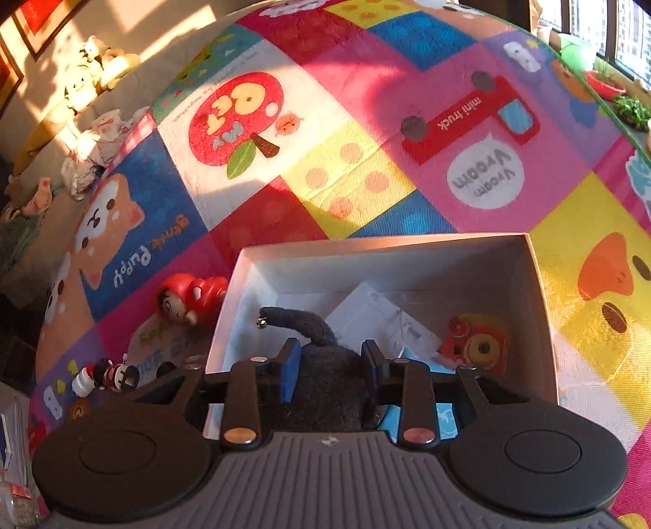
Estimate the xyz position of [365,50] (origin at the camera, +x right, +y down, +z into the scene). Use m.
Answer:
(0.042, -0.257, 0.279)

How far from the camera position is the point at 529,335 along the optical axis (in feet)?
0.480

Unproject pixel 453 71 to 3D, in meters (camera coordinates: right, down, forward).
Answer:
(0.135, -0.222, 0.258)

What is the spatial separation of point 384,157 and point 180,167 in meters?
0.240

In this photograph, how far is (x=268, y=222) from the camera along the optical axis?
0.958 feet

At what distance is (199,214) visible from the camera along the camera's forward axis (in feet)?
1.013

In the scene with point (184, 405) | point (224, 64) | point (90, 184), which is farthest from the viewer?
point (90, 184)

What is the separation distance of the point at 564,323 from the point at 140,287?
412 millimetres

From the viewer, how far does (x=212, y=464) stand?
4.7cm

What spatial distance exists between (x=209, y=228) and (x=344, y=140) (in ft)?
0.549

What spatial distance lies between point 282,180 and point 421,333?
0.200 m

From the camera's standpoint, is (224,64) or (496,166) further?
(224,64)

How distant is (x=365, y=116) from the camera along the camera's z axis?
0.281 m

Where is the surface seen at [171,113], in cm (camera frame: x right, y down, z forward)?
(-21.9, -22.3, 33.7)

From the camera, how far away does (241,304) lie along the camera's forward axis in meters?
0.200

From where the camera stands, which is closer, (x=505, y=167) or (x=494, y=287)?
(x=494, y=287)

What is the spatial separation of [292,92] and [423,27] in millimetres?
187

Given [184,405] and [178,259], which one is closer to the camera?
[184,405]

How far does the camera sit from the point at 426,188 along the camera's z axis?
0.269 m

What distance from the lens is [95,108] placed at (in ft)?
2.829

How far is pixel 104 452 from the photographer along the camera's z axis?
0.131ft

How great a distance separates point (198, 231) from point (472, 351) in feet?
0.928

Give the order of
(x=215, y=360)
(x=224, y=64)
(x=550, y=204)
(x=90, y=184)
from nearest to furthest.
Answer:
(x=215, y=360)
(x=550, y=204)
(x=224, y=64)
(x=90, y=184)
